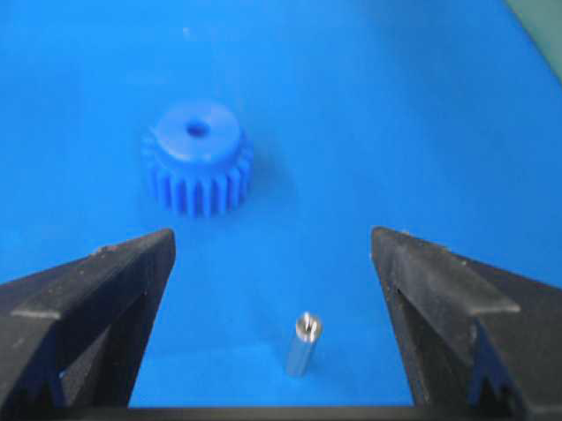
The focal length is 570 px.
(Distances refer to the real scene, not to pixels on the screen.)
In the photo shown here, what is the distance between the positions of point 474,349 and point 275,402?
200mm

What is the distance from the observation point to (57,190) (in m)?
0.342

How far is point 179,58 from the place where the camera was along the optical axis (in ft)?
1.420

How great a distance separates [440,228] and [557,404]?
0.293m

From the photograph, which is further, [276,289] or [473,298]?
[276,289]

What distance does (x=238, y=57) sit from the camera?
440mm

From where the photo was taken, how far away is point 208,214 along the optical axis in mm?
337

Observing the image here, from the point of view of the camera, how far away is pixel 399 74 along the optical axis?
0.445m

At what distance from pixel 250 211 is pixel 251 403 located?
11.8cm

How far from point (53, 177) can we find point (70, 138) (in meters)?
0.035

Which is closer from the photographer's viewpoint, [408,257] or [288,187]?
[408,257]

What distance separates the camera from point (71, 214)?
331 millimetres

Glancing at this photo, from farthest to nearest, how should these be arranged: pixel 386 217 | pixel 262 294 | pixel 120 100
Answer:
pixel 120 100, pixel 386 217, pixel 262 294

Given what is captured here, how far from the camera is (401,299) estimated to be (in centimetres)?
13.4

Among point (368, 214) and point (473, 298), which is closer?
point (473, 298)

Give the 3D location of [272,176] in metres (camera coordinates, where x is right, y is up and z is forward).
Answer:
(-0.005, 0.021, 0.365)

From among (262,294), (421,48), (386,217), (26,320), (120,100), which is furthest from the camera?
(421,48)

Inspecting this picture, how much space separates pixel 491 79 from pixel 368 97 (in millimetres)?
106

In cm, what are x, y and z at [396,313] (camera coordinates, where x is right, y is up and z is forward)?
(2.8, -2.5, 13.8)

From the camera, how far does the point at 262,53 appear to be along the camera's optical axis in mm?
446

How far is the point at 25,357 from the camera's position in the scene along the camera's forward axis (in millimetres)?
74

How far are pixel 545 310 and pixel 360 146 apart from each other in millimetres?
308

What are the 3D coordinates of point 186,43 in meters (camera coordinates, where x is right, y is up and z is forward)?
(-0.073, 0.129, 0.446)
